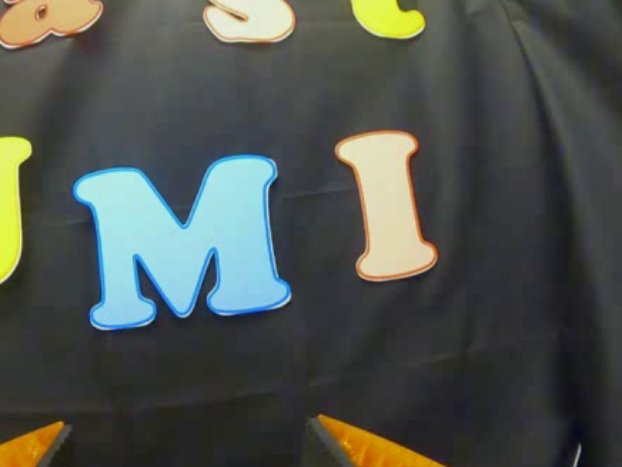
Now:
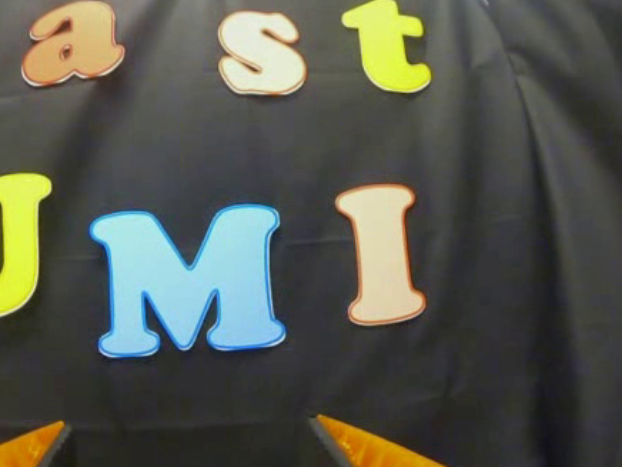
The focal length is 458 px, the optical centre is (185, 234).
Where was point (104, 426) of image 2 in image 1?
[102, 404]
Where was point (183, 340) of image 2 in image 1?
[181, 306]
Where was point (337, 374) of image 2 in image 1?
[347, 336]
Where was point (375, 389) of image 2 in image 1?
[388, 351]
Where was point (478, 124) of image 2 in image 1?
[478, 70]
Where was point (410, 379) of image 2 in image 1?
[424, 338]
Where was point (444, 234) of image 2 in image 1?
[451, 182]
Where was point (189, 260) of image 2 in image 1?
[182, 218]
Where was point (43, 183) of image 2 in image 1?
[23, 146]
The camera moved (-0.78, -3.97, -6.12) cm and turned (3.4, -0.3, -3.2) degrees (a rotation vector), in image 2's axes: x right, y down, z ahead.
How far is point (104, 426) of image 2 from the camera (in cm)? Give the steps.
In image 1: (102, 404)
Lens distortion: too large to triangulate
Depth ≈ 85.0 cm
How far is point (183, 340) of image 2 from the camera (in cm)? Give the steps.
In image 1: (181, 306)
Lens distortion: too large to triangulate
Depth ≈ 86.8 cm
